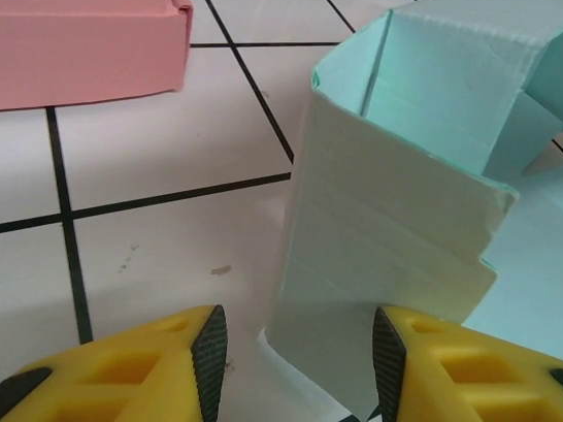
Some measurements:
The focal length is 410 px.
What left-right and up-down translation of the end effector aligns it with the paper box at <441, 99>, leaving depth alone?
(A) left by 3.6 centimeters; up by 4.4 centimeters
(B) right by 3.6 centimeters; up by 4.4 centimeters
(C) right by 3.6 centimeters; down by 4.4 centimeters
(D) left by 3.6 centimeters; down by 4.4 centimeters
(B) right by 3.6 centimeters; up by 4.4 centimeters
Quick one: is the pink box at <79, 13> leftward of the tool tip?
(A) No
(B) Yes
(B) Yes
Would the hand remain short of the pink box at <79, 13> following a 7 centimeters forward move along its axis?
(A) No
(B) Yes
(B) Yes
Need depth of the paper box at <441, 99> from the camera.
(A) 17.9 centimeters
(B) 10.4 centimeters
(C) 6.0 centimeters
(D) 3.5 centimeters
(B) 10.4 centimeters
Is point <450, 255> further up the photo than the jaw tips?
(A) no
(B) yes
(B) yes
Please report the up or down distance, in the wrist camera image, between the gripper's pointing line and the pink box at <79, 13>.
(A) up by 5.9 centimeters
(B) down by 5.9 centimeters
(A) up by 5.9 centimeters
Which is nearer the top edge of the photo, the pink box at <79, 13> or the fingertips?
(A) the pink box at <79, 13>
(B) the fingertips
(A) the pink box at <79, 13>
